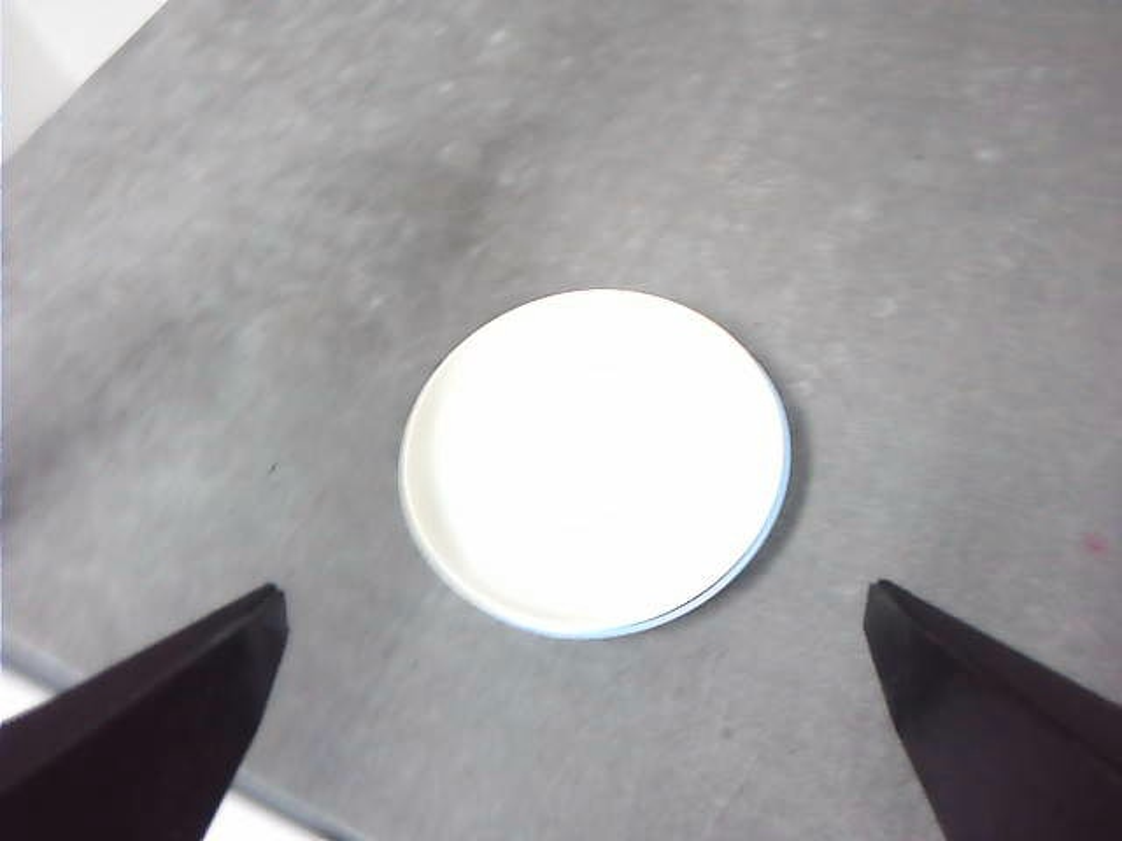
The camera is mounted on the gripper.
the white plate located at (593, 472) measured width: 207 millimeters.
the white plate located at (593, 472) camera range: 450 millimeters.
